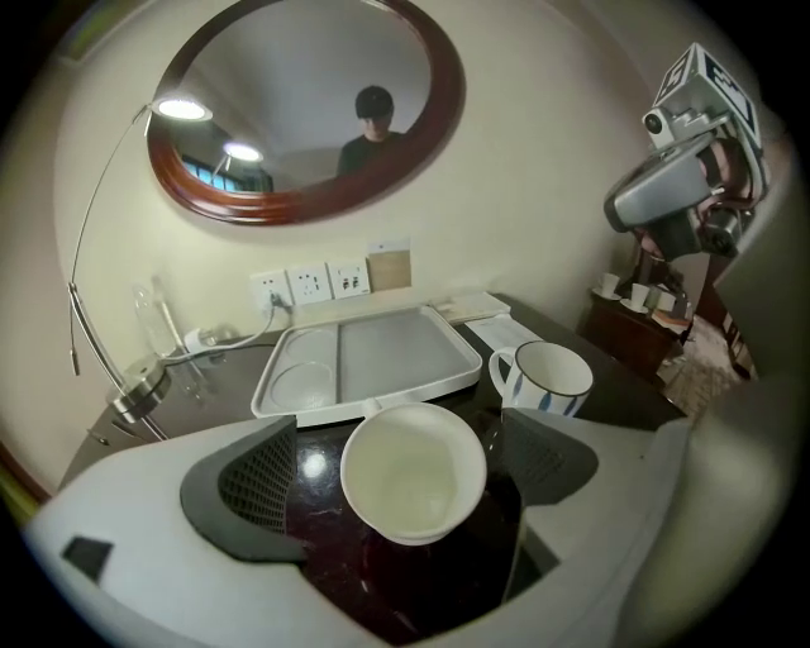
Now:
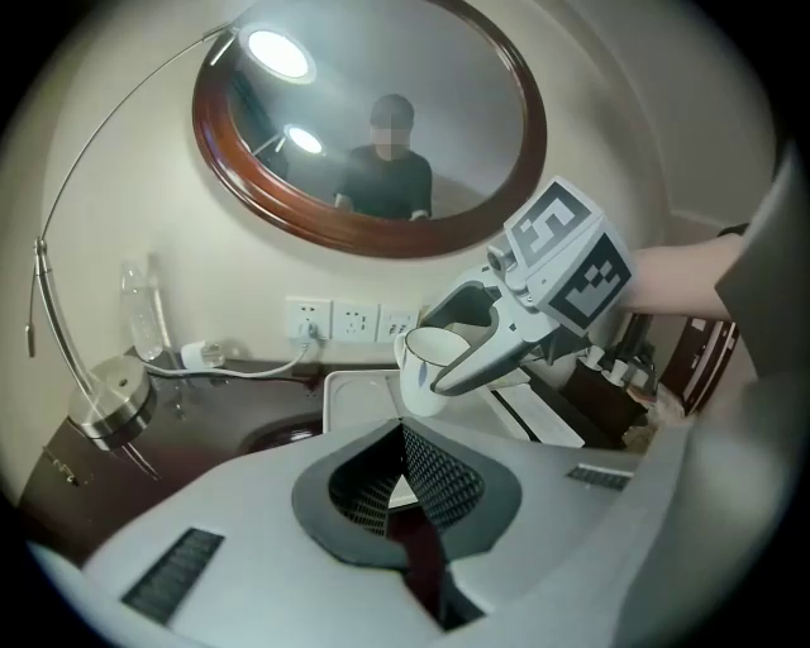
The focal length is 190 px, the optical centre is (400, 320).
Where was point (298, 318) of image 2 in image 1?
[263, 291]
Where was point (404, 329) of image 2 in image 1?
[358, 281]
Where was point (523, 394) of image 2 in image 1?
[499, 324]
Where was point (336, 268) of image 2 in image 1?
[282, 242]
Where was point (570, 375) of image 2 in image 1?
[588, 310]
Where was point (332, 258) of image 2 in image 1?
[277, 235]
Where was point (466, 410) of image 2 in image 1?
[415, 342]
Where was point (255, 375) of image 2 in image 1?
[235, 345]
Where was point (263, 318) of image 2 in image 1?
[241, 299]
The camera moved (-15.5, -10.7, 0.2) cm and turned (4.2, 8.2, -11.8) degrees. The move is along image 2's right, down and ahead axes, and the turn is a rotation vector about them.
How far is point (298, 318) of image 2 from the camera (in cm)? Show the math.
Same point in image 1: (263, 291)
Lens distortion: too large to triangulate
Depth ~ 35.2 cm
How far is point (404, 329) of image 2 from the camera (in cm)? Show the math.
Same point in image 1: (358, 281)
Lens distortion: small
With the camera's turn undone = (358, 281) rotated by (-4.2, -8.2, 11.8) degrees = (337, 283)
Disparity in x = 337 - 404 = -67 px
Pixels from centre = 337 - 400 = -63 px
Depth = (focal length * move right - pixels from centre * move ahead) / disparity = (190 * (-15.5) - (-63) * 0.2) / (-67) = (-2945 - (-12.6)) / (-67) = -2932.4 / (-67) = 43.8 cm
